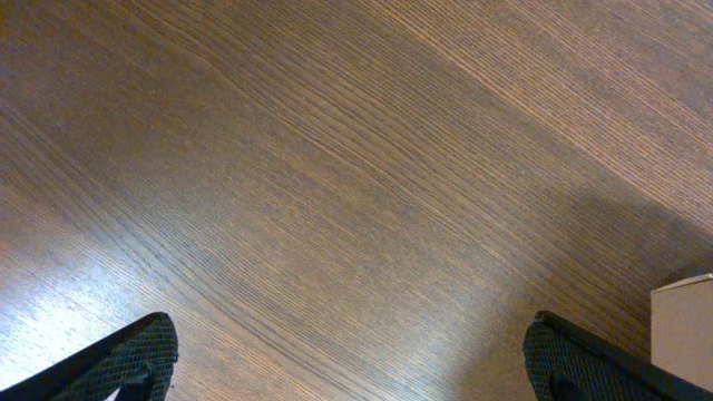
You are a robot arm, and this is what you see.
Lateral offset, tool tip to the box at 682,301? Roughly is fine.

Right 0.22 meters.

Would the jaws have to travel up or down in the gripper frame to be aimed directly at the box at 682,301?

Down.

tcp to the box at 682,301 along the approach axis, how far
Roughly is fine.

0.12 meters.

